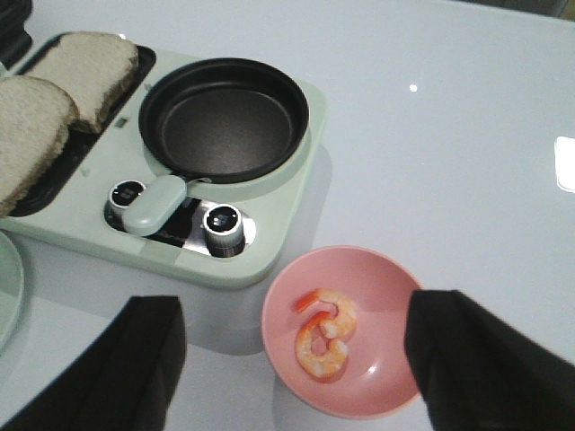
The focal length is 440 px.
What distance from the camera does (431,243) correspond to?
0.441 m

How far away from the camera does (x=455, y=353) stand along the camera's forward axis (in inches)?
3.29

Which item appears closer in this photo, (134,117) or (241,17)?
(134,117)

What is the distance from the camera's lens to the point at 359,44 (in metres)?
0.637

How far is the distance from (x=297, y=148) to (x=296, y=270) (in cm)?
12.9

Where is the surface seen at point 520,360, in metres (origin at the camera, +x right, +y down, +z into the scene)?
(0.039, 0.026, 0.074)

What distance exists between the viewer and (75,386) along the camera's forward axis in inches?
3.01

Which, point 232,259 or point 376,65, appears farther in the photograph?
point 376,65

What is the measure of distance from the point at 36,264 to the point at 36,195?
71 mm

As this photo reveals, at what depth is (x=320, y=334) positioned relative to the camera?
1.218 feet

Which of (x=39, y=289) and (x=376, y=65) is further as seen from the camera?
(x=376, y=65)

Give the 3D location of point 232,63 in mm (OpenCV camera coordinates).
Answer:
(-57, -152, 476)

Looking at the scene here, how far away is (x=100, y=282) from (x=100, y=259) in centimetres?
2.4

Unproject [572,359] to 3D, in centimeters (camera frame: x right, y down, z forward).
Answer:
(24.3, 13.1, 37.7)

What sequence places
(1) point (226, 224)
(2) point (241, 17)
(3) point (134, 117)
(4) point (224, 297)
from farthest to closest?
(2) point (241, 17)
(3) point (134, 117)
(4) point (224, 297)
(1) point (226, 224)

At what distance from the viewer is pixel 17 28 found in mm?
506

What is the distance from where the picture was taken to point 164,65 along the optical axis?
1.656ft

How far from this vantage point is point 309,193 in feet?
1.562

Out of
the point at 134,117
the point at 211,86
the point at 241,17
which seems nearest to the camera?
the point at 134,117

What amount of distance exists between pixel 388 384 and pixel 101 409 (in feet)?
0.978

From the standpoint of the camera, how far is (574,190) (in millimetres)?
485

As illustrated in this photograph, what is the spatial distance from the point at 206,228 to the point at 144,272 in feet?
0.339

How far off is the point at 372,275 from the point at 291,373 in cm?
10.4
